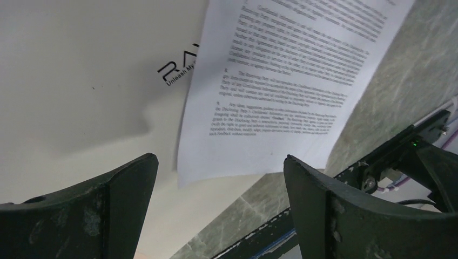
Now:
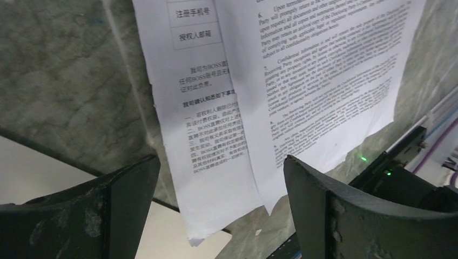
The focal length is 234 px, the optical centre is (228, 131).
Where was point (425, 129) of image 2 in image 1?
[449, 113]
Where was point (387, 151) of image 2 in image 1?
[415, 125]
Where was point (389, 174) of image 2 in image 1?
[414, 144]
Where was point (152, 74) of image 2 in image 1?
out of view
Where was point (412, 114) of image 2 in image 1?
[442, 93]
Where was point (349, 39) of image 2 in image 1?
out of view
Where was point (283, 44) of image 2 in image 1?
out of view
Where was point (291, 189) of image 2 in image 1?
on the gripper
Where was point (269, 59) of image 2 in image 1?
out of view
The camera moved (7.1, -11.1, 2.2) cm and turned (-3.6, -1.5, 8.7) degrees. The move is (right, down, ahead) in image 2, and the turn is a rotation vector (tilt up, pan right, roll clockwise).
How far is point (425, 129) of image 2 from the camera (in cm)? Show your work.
In image 1: (449, 113)
Lens distortion: small
With the camera's turn undone = (449, 113) rotated by (3.6, 1.5, -8.7) degrees = (457, 62)
Shift in y = 62 − 129 = -67 px
Pixels from centre = 62 − 131 = -69 px
Depth = (focal length × move down − pixels from centre × move ahead) ÷ shift = (234 × (-11.1) − (-69) × 2.2) ÷ (-67) = (-2597.4 − (-151.8)) ÷ (-67) = -2445.6 ÷ (-67) = 36.5 cm
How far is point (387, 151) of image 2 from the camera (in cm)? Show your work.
In image 1: (415, 125)
Lens distortion: small
With the camera's turn undone = (415, 125) rotated by (3.6, 1.5, -8.7) degrees = (422, 80)
Shift in y = 80 − 151 = -71 px
Pixels from centre = 80 − 131 = -51 px
Depth = (focal length × move down − pixels from centre × move ahead) ÷ shift = (234 × (-11.1) − (-51) × 2.2) ÷ (-71) = (-2597.4 − (-112.2)) ÷ (-71) = -2485.2 ÷ (-71) = 35.0 cm
